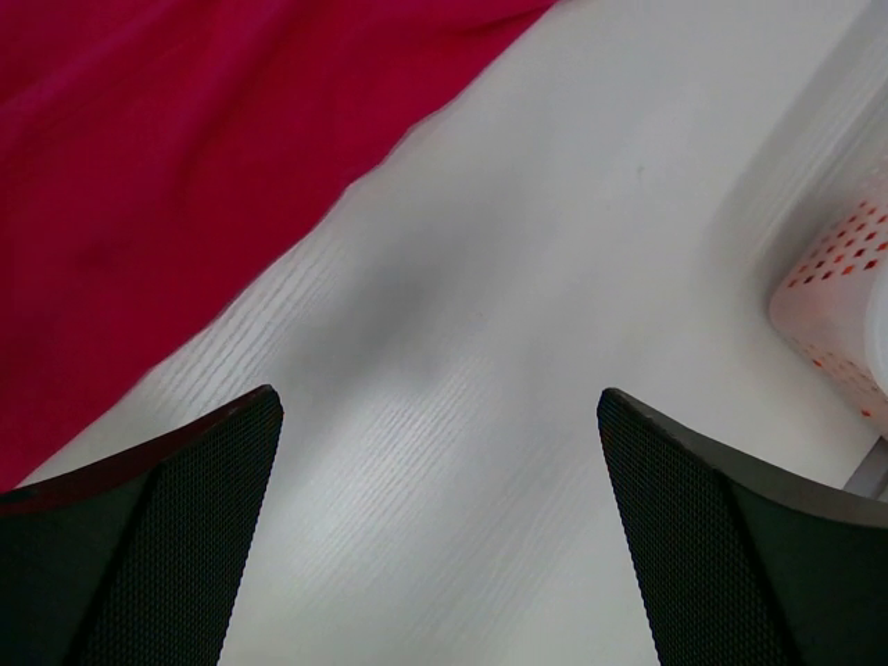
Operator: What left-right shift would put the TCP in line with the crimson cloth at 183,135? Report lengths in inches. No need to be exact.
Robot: 5 in to the left
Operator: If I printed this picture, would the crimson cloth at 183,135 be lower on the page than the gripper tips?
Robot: no
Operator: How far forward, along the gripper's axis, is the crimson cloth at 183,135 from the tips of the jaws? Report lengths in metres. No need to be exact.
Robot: 0.14 m
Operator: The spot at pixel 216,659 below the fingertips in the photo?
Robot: yes
